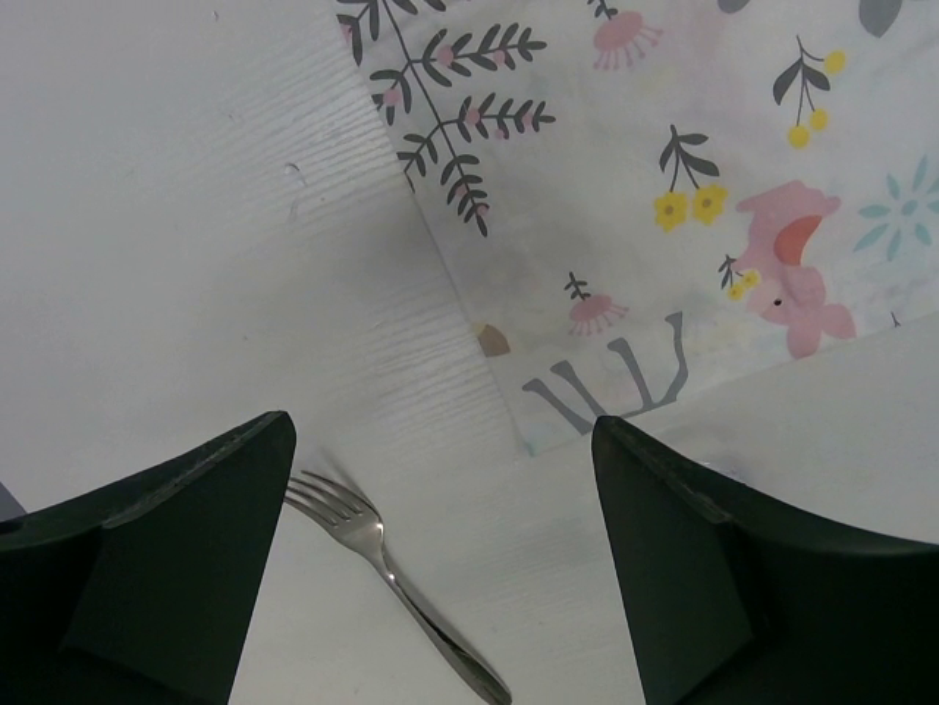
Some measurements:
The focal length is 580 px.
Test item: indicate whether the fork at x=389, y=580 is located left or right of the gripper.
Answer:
Left.
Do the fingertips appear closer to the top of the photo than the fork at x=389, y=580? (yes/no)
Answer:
Yes.
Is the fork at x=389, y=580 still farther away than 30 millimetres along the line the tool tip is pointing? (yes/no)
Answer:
No.
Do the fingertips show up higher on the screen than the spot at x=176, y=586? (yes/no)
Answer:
Yes.
